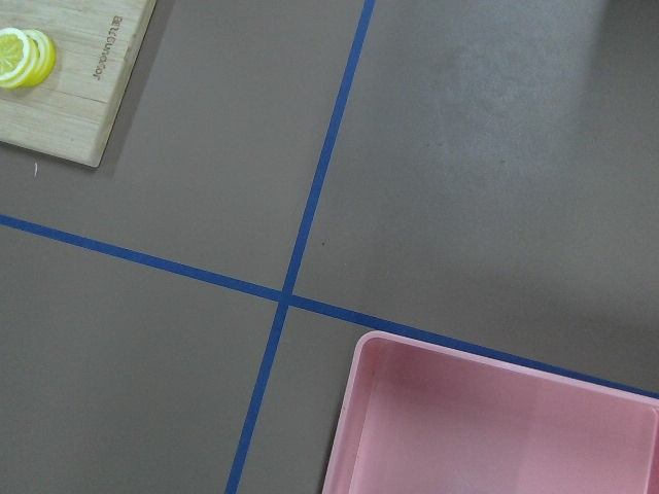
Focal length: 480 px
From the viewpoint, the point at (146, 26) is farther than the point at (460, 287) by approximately 8.6 cm.
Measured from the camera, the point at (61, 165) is 49.7 cm away.
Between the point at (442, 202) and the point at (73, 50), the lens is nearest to the point at (442, 202).
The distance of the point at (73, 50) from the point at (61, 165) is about 12.0 cm.
